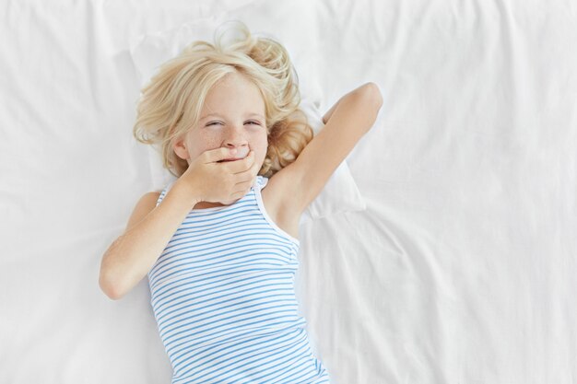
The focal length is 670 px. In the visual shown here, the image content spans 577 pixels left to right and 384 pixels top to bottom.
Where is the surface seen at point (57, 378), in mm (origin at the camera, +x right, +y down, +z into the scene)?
(-470, 379, 1361)

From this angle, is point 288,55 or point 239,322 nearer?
point 239,322

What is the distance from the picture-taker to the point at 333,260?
57.5 inches

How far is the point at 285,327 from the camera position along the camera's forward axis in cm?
134

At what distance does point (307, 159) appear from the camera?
1456 mm

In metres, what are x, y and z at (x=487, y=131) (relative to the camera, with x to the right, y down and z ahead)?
(0.46, -0.14, 1.55)

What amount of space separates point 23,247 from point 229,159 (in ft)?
1.72

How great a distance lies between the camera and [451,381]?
1362 millimetres

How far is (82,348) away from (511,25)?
48.6 inches

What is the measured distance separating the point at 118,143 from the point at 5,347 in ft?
1.69

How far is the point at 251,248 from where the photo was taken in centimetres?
137

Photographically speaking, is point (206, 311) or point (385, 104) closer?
point (206, 311)

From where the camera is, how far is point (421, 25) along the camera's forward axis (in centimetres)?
164

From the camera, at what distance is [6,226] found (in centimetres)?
150

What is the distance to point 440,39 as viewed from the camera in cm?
163

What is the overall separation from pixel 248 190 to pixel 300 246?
0.59ft

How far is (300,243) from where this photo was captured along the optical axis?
1479 millimetres

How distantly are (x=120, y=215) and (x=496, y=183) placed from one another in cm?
85

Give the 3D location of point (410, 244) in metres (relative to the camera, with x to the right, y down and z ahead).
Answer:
(0.27, 0.11, 1.46)

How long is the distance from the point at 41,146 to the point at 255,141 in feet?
1.83
